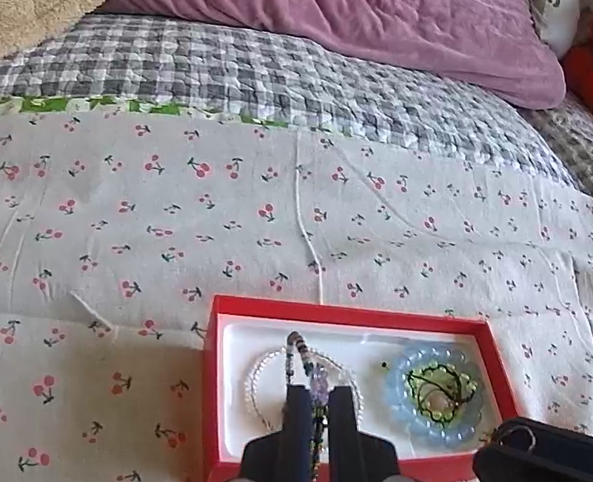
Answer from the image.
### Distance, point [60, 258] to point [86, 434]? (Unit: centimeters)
11.2 centimeters

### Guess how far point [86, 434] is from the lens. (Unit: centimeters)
20.4 centimeters

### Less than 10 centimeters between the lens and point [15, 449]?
no

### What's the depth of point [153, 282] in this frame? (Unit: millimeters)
278 millimeters

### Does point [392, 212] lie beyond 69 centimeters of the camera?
no

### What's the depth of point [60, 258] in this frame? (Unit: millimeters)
261 millimeters

